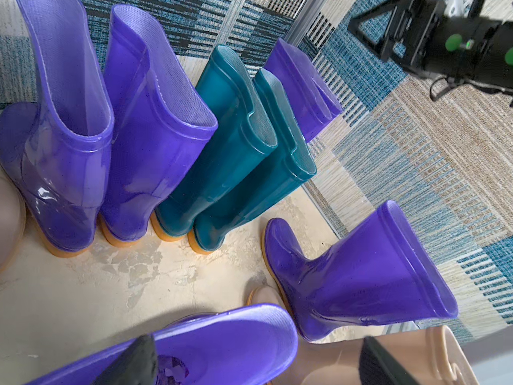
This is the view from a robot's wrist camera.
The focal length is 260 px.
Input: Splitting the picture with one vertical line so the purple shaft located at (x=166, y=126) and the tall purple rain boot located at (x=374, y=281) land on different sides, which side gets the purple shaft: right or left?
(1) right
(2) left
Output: 2
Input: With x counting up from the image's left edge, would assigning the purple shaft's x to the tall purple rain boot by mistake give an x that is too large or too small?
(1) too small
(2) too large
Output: 1
